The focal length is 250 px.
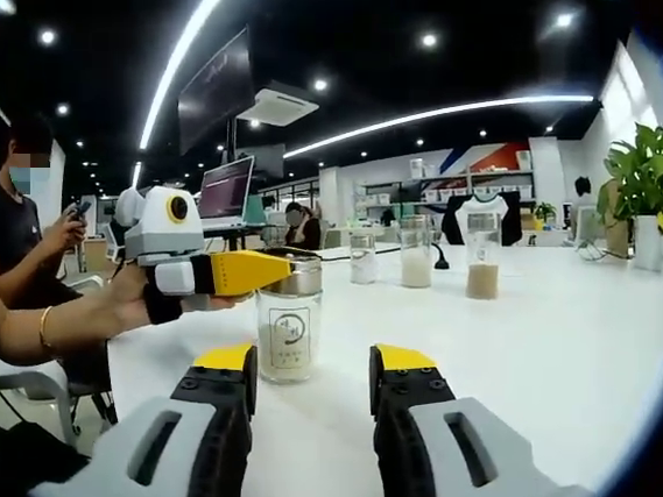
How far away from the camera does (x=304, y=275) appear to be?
15.2 cm

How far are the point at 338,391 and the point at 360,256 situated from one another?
307 mm

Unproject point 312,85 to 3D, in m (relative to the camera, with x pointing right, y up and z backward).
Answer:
(-0.227, 2.317, -2.945)

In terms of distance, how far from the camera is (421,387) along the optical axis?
73 mm

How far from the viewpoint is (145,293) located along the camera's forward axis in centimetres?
17.4

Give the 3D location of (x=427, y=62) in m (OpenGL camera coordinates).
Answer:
(1.297, 2.370, -2.327)

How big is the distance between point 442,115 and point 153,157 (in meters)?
6.218

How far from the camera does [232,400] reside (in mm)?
64

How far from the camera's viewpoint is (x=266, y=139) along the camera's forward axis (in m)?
4.624

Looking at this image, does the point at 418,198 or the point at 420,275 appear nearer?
the point at 420,275

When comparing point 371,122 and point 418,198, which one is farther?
point 371,122

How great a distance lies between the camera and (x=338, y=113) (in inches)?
153.42

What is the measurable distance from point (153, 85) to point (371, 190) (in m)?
4.926

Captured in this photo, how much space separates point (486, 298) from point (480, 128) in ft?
17.294

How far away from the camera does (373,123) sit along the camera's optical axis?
406.1 centimetres

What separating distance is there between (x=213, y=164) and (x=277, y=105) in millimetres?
2753

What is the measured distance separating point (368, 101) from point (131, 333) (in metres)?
4.235

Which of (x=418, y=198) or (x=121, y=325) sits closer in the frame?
(x=121, y=325)

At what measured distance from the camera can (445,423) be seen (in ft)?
0.169

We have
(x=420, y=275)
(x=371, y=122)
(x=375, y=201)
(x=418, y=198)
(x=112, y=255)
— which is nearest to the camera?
(x=420, y=275)

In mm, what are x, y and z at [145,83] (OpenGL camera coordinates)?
(-2361, 2125, -1925)

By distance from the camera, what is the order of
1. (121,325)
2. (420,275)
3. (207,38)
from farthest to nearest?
1. (207,38)
2. (420,275)
3. (121,325)

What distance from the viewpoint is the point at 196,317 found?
0.277m
